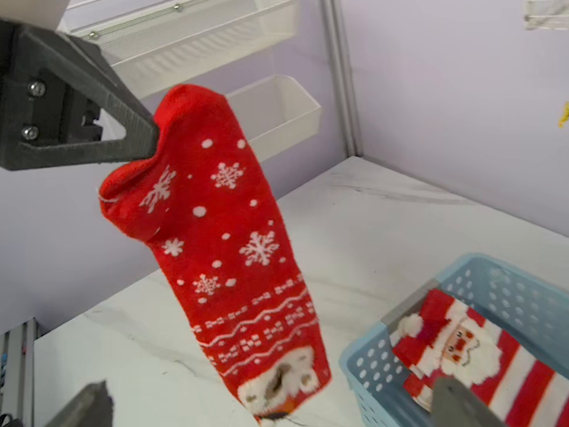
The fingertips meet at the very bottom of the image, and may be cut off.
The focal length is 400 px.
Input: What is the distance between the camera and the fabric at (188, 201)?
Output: 20 centimetres
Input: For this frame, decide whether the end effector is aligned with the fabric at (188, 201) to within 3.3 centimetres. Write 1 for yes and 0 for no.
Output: 0
